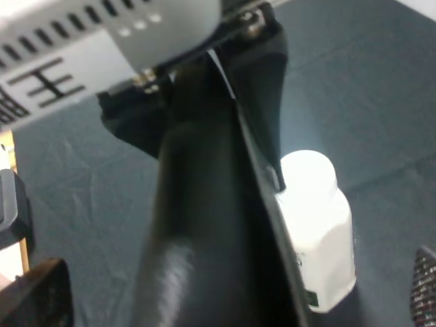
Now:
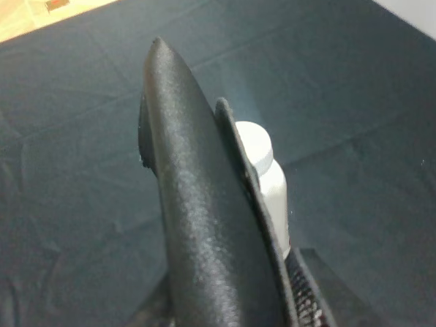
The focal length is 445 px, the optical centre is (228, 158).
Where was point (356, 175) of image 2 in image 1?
[422, 201]
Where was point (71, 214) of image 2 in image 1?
[137, 243]
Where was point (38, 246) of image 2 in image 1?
[107, 274]
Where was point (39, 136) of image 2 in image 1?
[106, 166]
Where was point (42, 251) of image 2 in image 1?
[112, 279]
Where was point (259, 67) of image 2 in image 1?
[314, 91]
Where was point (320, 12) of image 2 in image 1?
[375, 31]
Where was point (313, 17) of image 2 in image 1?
[368, 37]
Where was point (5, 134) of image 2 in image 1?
[74, 165]
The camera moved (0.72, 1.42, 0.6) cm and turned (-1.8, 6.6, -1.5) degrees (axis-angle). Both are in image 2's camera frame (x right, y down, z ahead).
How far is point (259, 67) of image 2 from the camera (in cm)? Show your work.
Same point in image 1: (314, 91)
Lens distortion: small
Without the rotation = (314, 91) rotated by (1.8, -6.6, 1.5) degrees = (264, 79)
Disparity in y = 79 − 67 = 12 px
Pixels from centre = 79 − 158 = -79 px
Depth = (focal length × move down − pixels from centre × move ahead) ÷ disparity = (445 × 1.42 − (-79) × 0.6) ÷ 12 = (631.9 − (-47.4)) ÷ 12 = 679.3 ÷ 12 = 56.6 cm
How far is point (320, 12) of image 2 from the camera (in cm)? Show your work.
Same point in image 1: (375, 31)
Lens distortion: small
Without the rotation = (375, 31) rotated by (1.8, -6.6, 1.5) degrees = (324, 23)
Disparity in y = 23 − 12 = 11 px
Pixels from centre = 23 − 158 = -135 px
Depth = (focal length × move down − pixels from centre × move ahead) ÷ disparity = (445 × 1.42 − (-135) × 0.6) ÷ 11 = (631.9 − (-81)) ÷ 11 = 712.9 ÷ 11 = 64.8 cm
